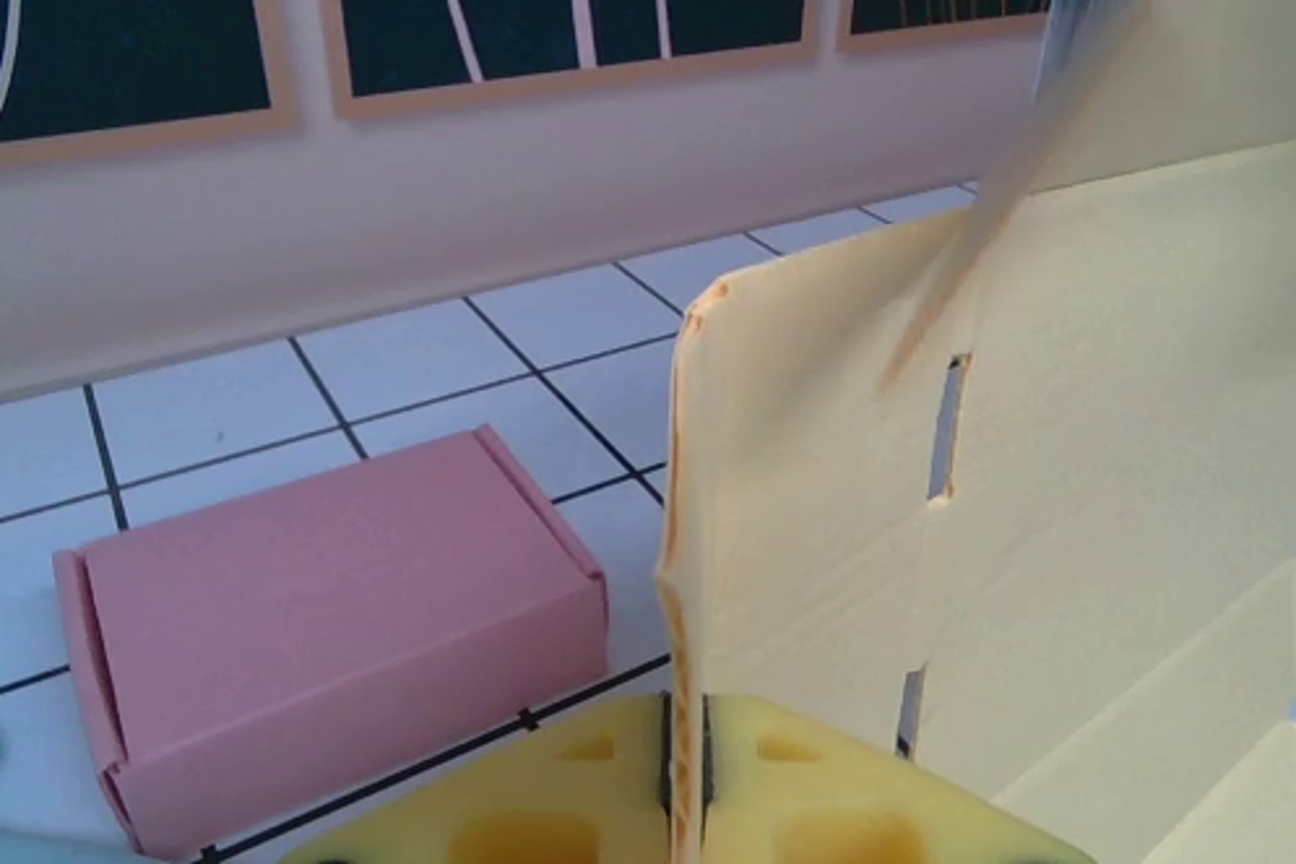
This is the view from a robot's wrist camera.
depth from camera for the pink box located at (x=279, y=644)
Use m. 0.308 meters, roughly.
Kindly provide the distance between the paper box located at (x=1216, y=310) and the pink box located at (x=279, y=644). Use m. Estimated: 0.267 meters.
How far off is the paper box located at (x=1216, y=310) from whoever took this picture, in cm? 16.7 centimeters, roughly.
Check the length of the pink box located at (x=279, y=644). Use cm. My estimate is 15.4 centimeters.
